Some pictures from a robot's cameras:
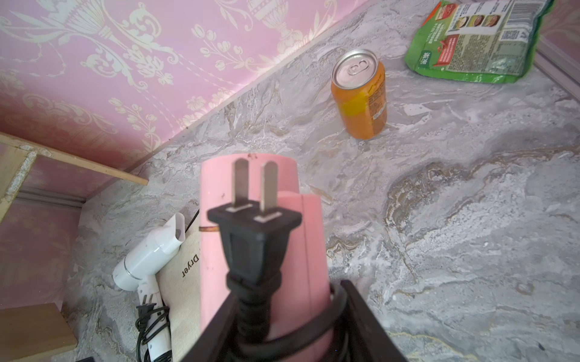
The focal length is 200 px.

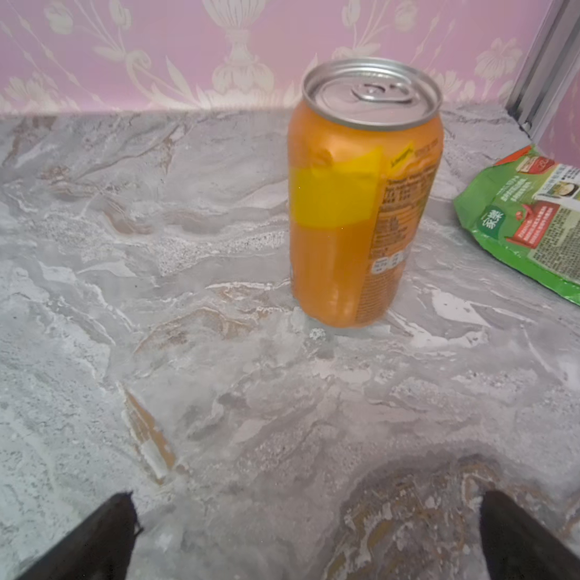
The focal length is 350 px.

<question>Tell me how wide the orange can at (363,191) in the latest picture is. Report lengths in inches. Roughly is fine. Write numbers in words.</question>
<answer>two inches</answer>
